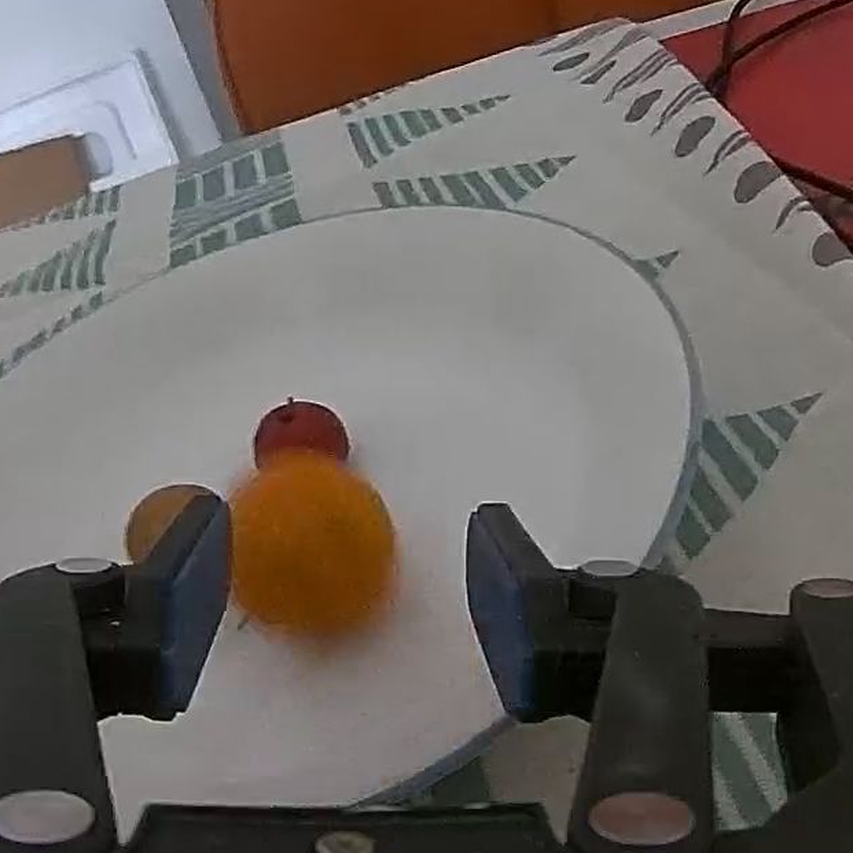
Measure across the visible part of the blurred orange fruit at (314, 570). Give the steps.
True size ~ 4.2 cm
Opposite edges: (314, 449), (314, 643)
Size in pixels = 643 - 449 = 194 px
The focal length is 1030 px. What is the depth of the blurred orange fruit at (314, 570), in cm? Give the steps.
Distance from the camera = focal length * true size / size in pixels = 1030 * 4.2 / 194 = 22.3 cm
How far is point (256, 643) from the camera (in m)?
0.219
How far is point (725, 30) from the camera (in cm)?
44.7
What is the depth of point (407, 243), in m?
0.291
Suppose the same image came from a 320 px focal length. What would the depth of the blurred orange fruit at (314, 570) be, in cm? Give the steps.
Distance from the camera = focal length * true size / size in pixels = 320 * 4.2 / 194 = 6.9 cm
